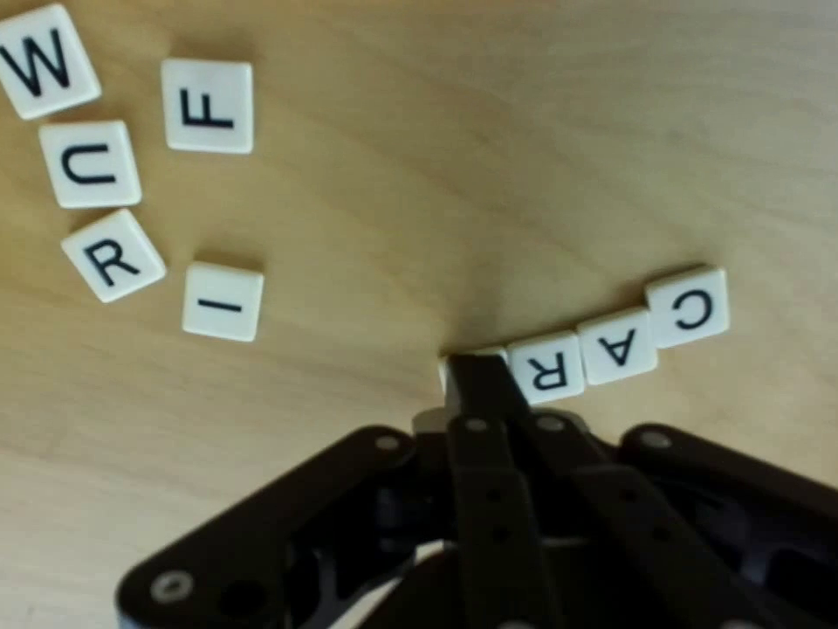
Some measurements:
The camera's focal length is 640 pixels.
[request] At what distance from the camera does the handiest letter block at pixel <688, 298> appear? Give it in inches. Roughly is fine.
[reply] Maybe 6 inches.
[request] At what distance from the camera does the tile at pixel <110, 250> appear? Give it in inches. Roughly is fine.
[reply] Maybe 6 inches.
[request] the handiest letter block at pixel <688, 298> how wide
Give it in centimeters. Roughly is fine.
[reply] Maybe 2 centimeters.
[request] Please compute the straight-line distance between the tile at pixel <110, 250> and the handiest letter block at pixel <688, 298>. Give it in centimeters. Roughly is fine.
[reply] About 14 centimeters.
